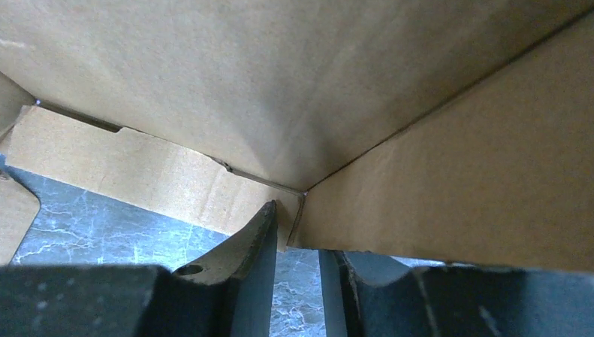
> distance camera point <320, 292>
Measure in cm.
16.0 centimeters
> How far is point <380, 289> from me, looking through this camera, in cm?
4.2 centimeters
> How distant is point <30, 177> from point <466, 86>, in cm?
17.2 centimeters
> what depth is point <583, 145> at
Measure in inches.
1.5 inches
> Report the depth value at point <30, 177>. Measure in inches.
5.6 inches
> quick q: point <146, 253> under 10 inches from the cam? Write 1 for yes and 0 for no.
1
